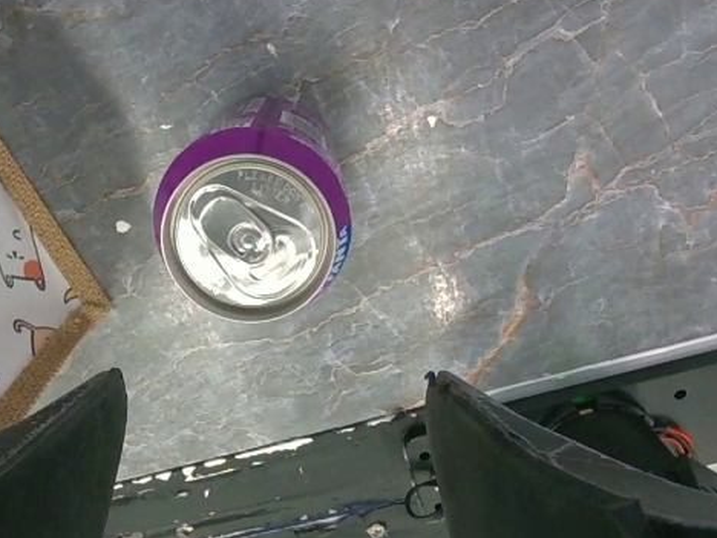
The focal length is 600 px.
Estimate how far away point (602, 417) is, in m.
0.314
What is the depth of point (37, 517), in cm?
9.5
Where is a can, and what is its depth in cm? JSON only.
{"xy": [253, 230], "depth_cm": 18.2}
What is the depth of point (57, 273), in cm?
30.5
